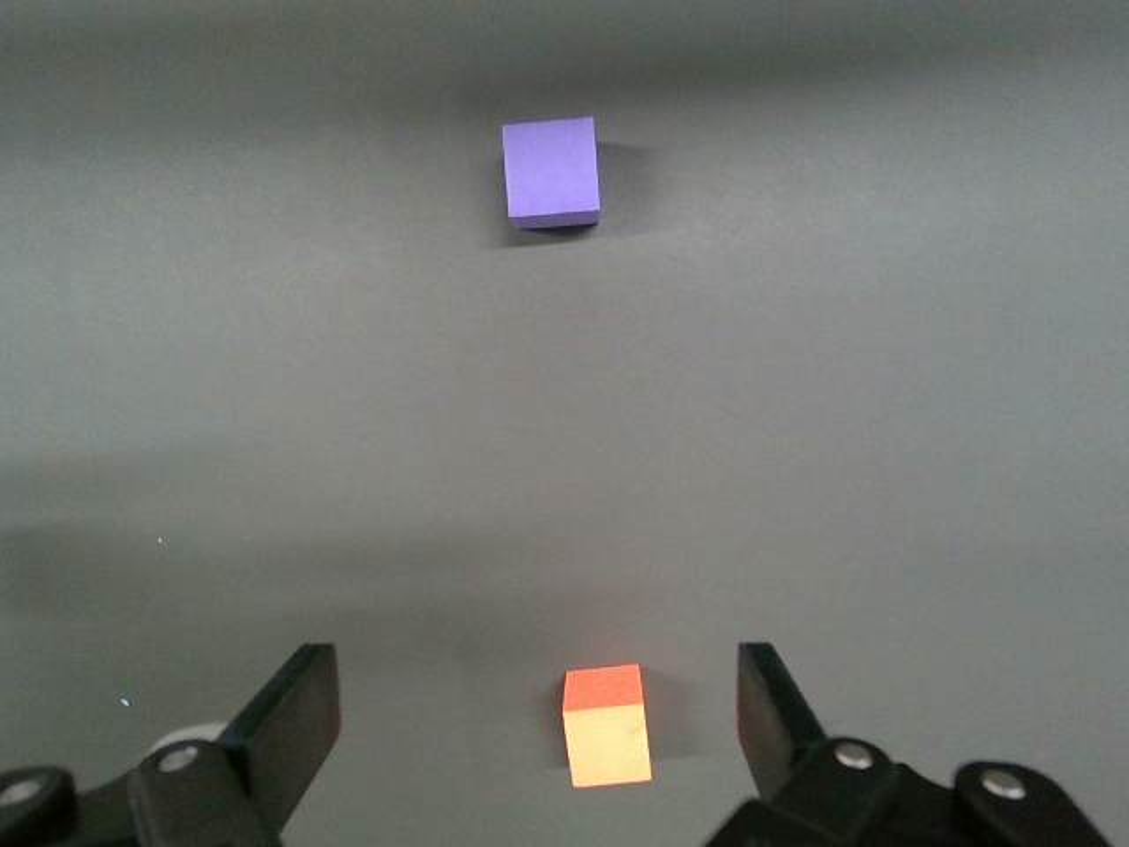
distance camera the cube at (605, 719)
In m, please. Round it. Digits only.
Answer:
0.51
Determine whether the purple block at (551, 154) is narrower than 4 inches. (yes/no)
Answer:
yes
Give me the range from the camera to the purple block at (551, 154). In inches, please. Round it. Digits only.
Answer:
18
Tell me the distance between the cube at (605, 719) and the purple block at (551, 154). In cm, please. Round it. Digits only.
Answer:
40
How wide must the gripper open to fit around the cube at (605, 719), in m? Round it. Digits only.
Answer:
0.06
